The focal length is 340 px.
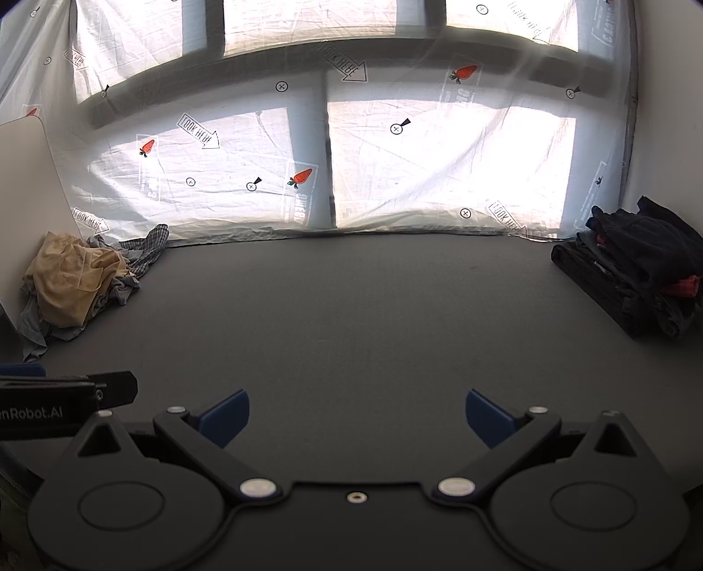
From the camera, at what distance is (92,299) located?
2.027 ft

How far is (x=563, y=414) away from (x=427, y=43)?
2.572ft

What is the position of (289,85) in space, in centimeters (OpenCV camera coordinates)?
(-14.8, -47.8, 70.1)

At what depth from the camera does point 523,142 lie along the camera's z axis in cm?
73.4

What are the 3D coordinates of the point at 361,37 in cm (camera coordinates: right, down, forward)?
(1.9, -57.5, 63.1)

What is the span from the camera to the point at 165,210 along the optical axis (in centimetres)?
90.7

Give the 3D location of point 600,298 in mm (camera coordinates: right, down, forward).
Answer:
(518, 17, 570)

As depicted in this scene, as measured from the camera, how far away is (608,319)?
52.6 centimetres

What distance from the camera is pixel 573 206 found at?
783 mm

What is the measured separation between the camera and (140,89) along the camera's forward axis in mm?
690

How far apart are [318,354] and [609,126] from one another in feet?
3.075

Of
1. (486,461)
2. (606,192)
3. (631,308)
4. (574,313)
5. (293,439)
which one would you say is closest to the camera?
(486,461)

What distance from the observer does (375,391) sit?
44.6 centimetres

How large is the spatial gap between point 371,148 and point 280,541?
0.828 m

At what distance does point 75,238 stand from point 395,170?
859mm

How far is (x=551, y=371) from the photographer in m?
0.441

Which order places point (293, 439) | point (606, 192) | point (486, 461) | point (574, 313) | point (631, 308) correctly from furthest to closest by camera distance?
1. point (606, 192)
2. point (574, 313)
3. point (631, 308)
4. point (293, 439)
5. point (486, 461)

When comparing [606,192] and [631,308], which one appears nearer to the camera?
[631,308]

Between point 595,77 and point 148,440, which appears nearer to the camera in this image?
point 148,440

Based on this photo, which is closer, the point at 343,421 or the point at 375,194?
the point at 343,421

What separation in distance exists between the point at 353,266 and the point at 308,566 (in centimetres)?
71.5

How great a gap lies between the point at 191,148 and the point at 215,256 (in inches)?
12.09

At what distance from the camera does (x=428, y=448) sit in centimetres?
35.9
